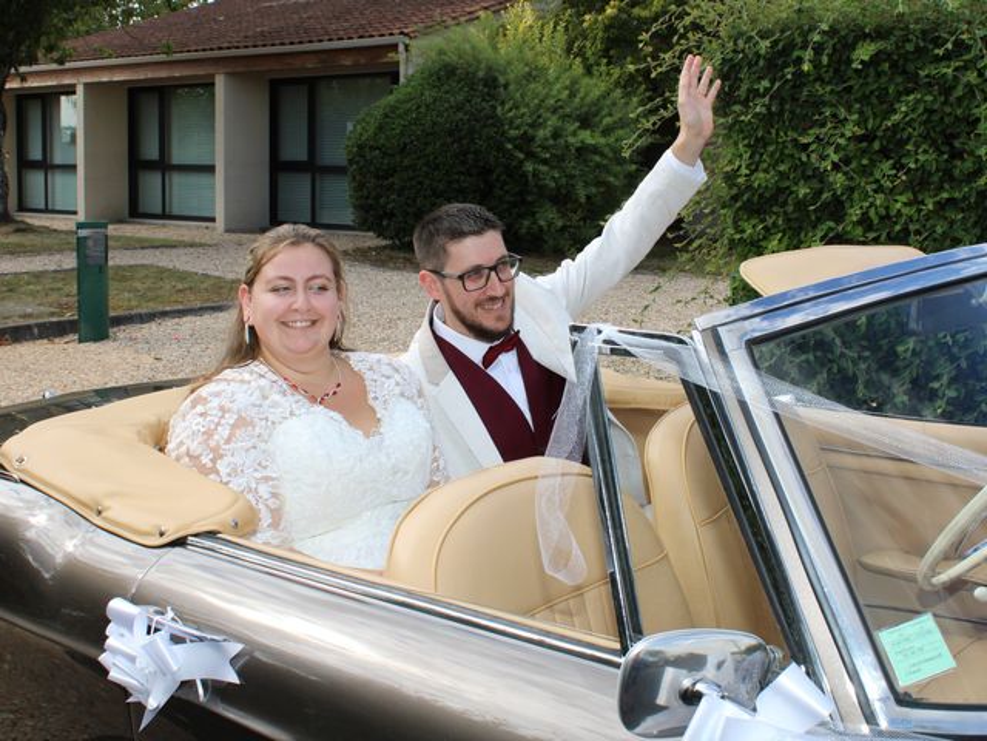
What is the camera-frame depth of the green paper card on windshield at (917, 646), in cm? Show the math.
Opposite edges: (904, 621), (930, 679)
Real span parallel to the image plane ≈ 8.5 cm
Span in the image = √((930 − 904)² + (679 − 621)²) = 64 px
Focal length ≈ 1130 px
Depth = focal length × real span ÷ span in the image = 1130 × 8.5 ÷ 64 = 150.1 cm
